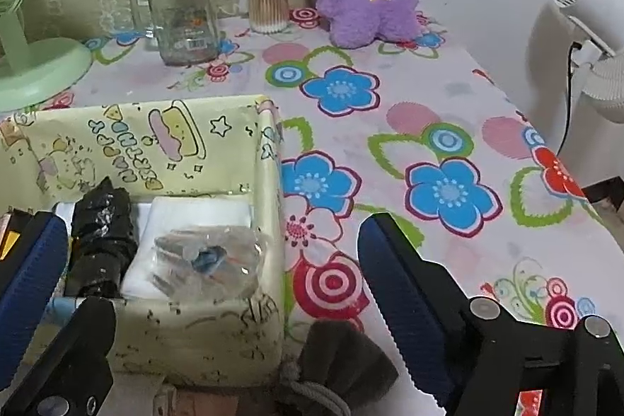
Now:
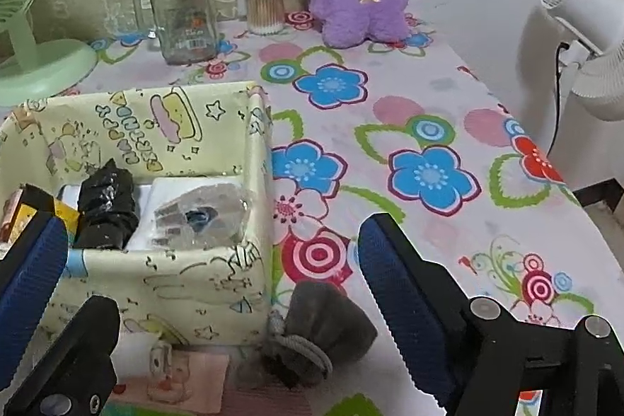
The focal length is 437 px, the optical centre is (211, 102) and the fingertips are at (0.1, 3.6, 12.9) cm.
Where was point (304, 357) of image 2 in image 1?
[321, 405]
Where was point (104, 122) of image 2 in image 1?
[98, 138]
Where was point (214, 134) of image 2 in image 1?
[218, 151]
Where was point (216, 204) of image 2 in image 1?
[225, 244]
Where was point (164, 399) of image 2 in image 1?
out of view
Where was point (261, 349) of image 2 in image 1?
[273, 391]
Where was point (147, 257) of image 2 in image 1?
[148, 310]
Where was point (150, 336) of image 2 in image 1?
[153, 380]
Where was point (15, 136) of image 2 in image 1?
[1, 154]
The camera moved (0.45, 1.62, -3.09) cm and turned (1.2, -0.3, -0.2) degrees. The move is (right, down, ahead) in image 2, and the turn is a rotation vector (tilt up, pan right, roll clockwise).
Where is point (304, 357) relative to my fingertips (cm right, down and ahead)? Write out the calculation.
In image 1: (321, 405)
Lens distortion: too large to triangulate
Estimated depth ≈ 19.2 cm
Right of the camera ≈ 4.8 cm
Down from the camera ≈ 13.0 cm
From the fingertips = (right, down, depth) - fingertips = (4.8, 13.0, 19.2) - (0.1, 3.6, 12.9) = (4.7, 9.4, 6.3) cm
Is that point where the fingertips would close? no
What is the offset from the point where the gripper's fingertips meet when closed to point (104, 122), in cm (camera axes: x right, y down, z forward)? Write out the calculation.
In image 1: (98, 138)
Lens distortion: small
With the camera's turn undone = (98, 138) rotated by (-1.2, 0.3, 0.2) degrees = (100, 147)
Shift in y = 147 - 122 = 25 px
Pixels from centre = 147 - 102 = 45 px
Depth = (focal length * move down - pixels from centre * move ahead) / shift = (437 * 1.62 - 45 * (-3.09)) / 25 = (707.94 - (-139.05)) / 25 = 846.99 / 25 = 33.9 cm
Right of the camera ≈ -8.5 cm
Down from the camera ≈ 1.5 cm
From the fingertips = (right, down, depth) - fingertips = (-8.5, 1.5, 33.9) - (0.1, 3.6, 12.9) = (-8.6, -2.1, 21.0) cm
Is that point where the fingertips would close? no
